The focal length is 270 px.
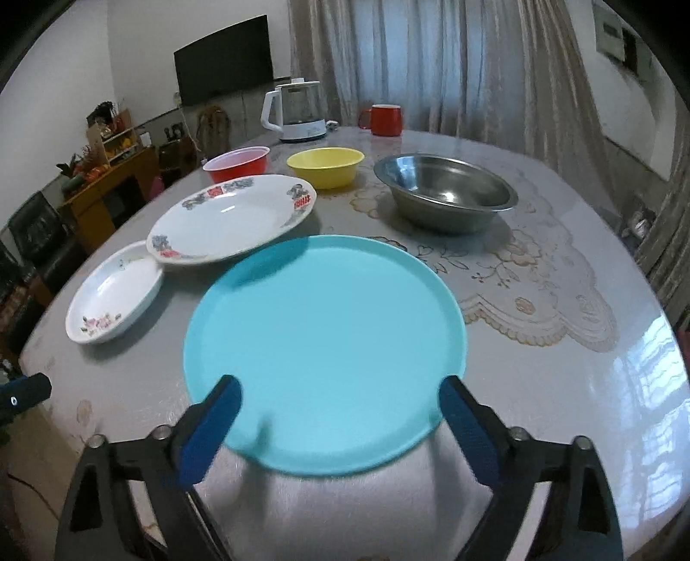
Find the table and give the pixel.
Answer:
(561,388)

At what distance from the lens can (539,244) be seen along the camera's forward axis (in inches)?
10.27

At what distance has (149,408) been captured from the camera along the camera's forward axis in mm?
148

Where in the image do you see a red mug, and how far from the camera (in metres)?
(386, 118), 0.571 metres

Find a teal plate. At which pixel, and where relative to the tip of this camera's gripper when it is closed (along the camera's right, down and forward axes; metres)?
[324, 345], offset (-0.011, -0.006, 0.051)

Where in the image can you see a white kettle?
(296,112)

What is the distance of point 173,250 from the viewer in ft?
0.750

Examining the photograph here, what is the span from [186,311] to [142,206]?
10.054 ft

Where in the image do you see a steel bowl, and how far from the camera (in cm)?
(444, 190), 32.6 cm

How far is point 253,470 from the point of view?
0.410 feet

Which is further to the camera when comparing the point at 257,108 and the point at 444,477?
the point at 257,108

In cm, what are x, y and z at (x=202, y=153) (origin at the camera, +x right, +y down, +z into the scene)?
(-126.0, -136.6, 193.8)

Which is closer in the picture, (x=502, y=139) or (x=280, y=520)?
(x=280, y=520)

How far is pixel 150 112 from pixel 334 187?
2.995 meters

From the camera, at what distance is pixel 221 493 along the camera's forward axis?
0.371 ft

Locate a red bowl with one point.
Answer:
(239, 162)

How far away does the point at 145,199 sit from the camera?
2.140 meters

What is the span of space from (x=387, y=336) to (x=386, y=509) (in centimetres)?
11.4

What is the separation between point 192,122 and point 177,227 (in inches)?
97.59

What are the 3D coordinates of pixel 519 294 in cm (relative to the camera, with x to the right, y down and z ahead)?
(16.8, -0.6, 20.6)

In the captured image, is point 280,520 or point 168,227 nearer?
point 280,520

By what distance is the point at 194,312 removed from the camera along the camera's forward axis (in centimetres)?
19.0

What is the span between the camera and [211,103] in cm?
163.4
